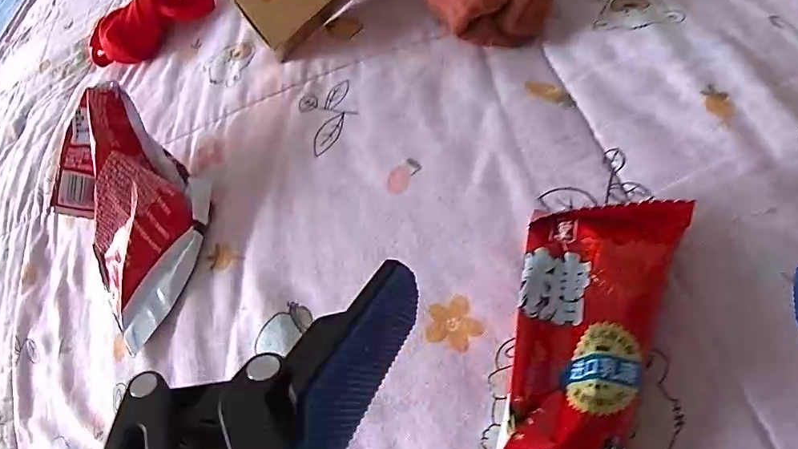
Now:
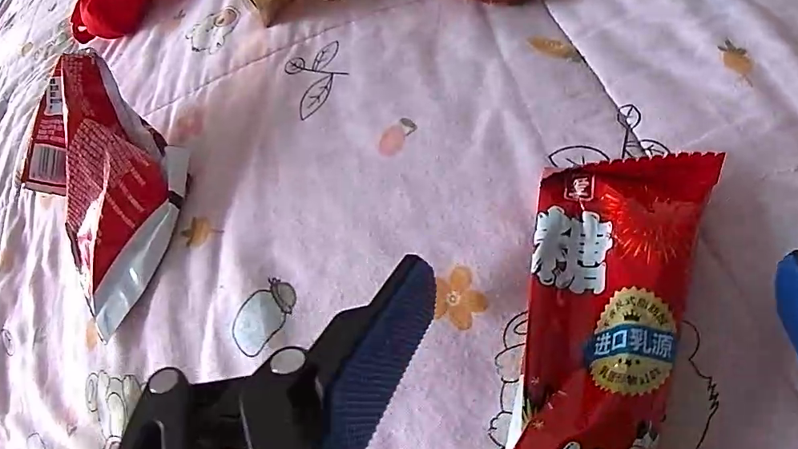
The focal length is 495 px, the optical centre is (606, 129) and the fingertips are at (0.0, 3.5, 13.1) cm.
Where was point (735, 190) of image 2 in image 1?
[707, 232]
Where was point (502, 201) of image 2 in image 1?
[497, 239]
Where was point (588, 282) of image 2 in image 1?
[568, 315]
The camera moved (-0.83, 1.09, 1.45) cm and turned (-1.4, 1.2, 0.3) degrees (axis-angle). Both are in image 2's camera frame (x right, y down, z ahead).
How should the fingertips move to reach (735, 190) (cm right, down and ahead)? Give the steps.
Same point in image 1: (707, 232)
Lens distortion: small
Corrected for the turn = (707, 232) rotated by (1.4, -1.2, -0.3) degrees = (696, 219)
Disparity in x = 696 − 735 = -39 px
Pixels from centre = 696 − 606 = 90 px
Depth = (focal length × move right − pixels from centre × move ahead) / disparity = (495 × (-0.83) − 90 × 1.45) / (-39) = (-410.85 − 130.5) / (-39) = -541.35 / (-39) = 13.9 cm
Right of the camera = (x − centre x) × depth / focal length = (735 − 606) × 13.9 / 495 = 3.6 cm
Down from the camera = (y − centre y) × depth / focal length = (190 − 129) × 13.9 / 495 = 1.7 cm
Offset = (right, down, depth) − fingertips = (3.6, 1.7, 13.9) − (0.0, 3.5, 13.1) = (3.6, -1.8, 0.8) cm
Between the fingers? maybe
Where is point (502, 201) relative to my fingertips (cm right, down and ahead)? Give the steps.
Same point in image 1: (497, 239)
Lens distortion: too large to triangulate
Depth ≈ 14.2 cm
Right of the camera = (x − centre x) × depth / focal length = (502 − 606) × 14.2 / 495 = -3.0 cm
Down from the camera = (y − centre y) × depth / focal length = (201 − 129) × 14.2 / 495 = 2.1 cm
Offset = (right, down, depth) − fingertips = (-3.0, 2.1, 14.2) − (0.0, 3.5, 13.1) = (-3.0, -1.4, 1.1) cm
Between the fingers? no
